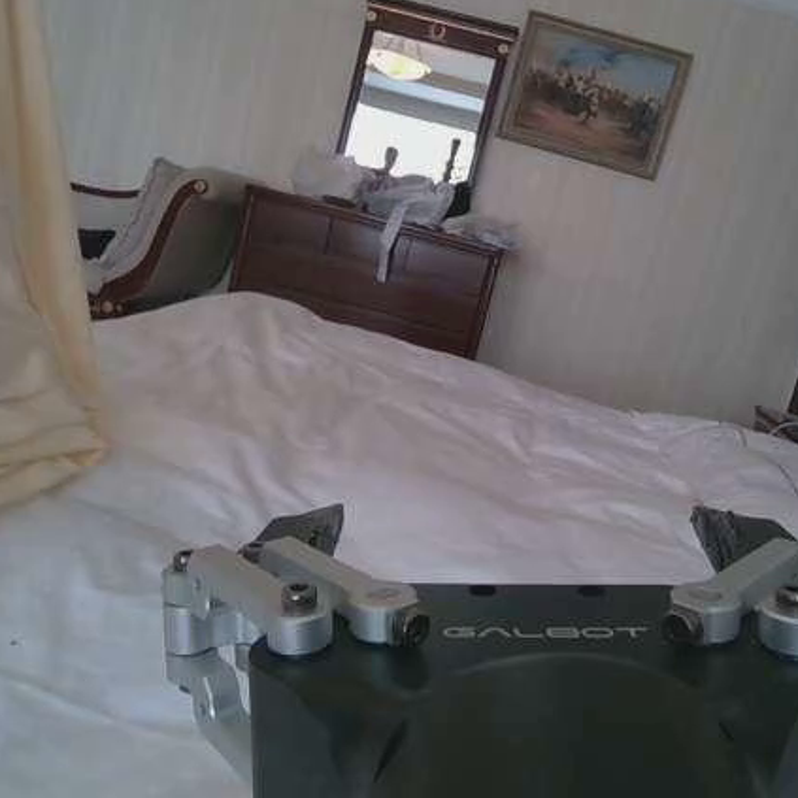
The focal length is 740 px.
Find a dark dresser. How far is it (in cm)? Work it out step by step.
Pixel: (310, 251)
Edges: (242, 239), (487, 303)
Size in pixels = sqrt((487 - 242)^2 + (303 - 239)^2) = 253 px
True size: about 113.1 cm
Distance = focal length * true size / size in pixels = 740 * 113.1 / 253 = 330.8 cm
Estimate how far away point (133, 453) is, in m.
0.755
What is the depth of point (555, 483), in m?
1.023
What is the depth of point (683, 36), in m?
3.511
